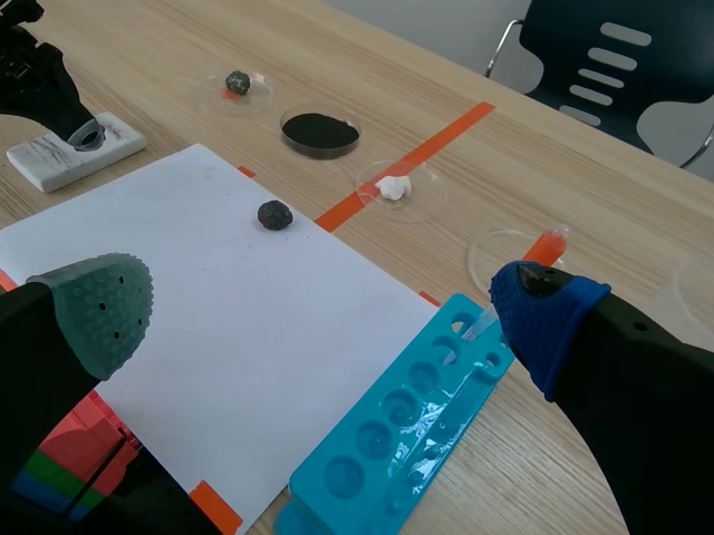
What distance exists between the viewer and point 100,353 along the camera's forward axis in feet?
0.307

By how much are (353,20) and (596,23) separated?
0.602 m

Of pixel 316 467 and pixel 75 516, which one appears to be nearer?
pixel 316 467

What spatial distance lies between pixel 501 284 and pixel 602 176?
45.0 cm

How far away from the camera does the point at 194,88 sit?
50.1 centimetres

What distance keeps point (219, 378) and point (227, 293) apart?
0.226 feet

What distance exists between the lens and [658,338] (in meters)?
0.072

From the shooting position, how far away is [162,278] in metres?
0.334

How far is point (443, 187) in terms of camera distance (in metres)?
0.438

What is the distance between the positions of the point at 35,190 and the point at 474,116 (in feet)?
1.523

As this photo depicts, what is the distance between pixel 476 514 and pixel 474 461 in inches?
1.17

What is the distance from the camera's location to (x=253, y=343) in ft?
1.009

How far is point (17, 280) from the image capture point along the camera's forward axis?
12.53 inches

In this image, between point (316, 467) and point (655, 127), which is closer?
point (316, 467)

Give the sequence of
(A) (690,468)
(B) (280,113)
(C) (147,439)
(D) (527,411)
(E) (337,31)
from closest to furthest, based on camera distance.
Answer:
(A) (690,468)
(C) (147,439)
(D) (527,411)
(B) (280,113)
(E) (337,31)

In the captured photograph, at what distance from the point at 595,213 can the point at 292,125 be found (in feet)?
1.075

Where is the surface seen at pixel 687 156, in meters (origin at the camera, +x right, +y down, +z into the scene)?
(0.907, -0.305, 1.207)

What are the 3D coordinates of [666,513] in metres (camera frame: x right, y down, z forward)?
(0.048, 0.040, 0.069)

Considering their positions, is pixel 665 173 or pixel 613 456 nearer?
pixel 613 456

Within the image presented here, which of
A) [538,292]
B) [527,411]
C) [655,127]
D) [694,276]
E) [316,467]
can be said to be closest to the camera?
[538,292]

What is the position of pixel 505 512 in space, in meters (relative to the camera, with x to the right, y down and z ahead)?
(0.084, 0.147, 0.256)

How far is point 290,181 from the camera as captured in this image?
419 mm

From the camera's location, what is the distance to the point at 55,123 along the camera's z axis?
318mm
